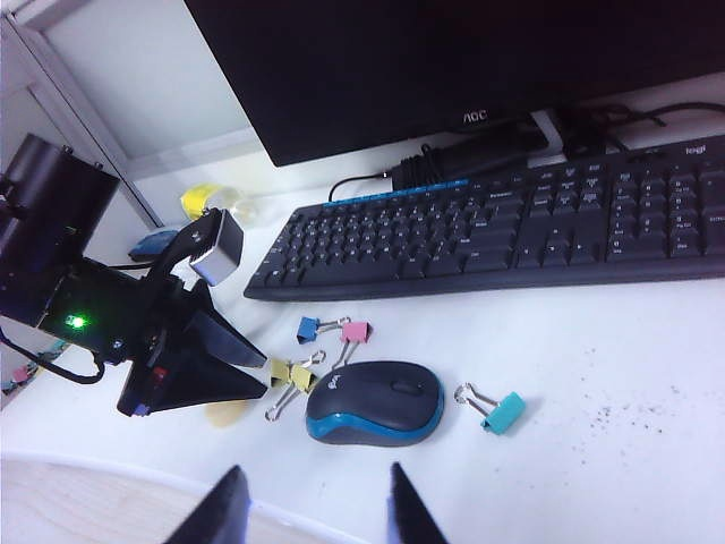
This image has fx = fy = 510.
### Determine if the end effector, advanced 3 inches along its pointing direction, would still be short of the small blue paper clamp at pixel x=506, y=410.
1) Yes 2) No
1)

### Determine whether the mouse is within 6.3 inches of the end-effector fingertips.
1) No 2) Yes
1)

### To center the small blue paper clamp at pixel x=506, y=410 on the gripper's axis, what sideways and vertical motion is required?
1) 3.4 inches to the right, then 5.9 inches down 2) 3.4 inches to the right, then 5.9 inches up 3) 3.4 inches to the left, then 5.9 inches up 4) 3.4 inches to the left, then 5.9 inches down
1)

